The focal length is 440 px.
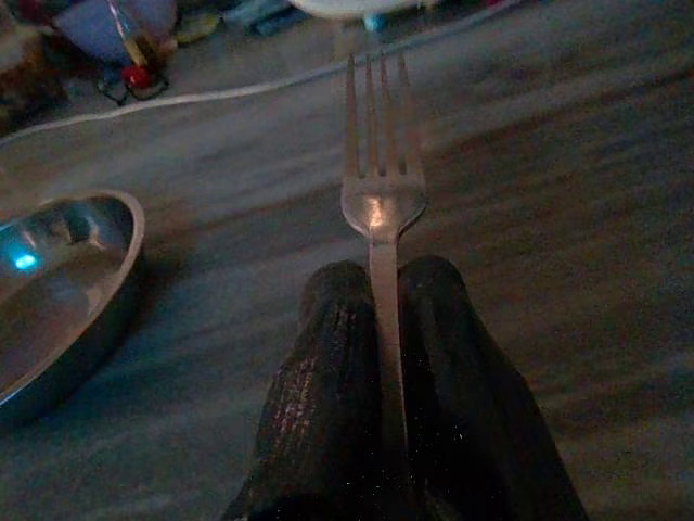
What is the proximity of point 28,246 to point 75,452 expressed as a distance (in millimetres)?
126

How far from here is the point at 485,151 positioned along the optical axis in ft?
0.615

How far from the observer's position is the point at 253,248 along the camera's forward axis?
191mm

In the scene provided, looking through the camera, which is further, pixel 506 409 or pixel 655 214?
pixel 655 214

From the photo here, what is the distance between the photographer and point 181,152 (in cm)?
28.6

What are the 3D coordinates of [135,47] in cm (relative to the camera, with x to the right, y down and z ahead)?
(-23.8, -23.3, 48.9)

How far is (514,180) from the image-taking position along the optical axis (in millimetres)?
170

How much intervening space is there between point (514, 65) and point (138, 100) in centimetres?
32.6

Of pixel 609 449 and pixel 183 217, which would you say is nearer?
pixel 609 449

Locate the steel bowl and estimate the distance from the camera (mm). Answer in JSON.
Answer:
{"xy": [60, 293], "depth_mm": 216}

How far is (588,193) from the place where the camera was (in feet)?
0.502

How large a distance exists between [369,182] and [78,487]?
134 millimetres

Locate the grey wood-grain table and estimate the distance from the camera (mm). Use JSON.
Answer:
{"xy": [543, 216], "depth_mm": 153}

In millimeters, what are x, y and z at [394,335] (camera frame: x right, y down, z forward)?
(9, 15, 83)

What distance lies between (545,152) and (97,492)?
20.0 centimetres

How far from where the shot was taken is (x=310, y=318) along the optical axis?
0.076m

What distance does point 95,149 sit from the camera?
1.120 feet

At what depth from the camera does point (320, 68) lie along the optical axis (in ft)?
1.033

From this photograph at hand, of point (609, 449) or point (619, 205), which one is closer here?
point (609, 449)

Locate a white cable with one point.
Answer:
[216, 93]

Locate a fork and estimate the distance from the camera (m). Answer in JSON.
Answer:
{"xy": [378, 197], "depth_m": 0.123}
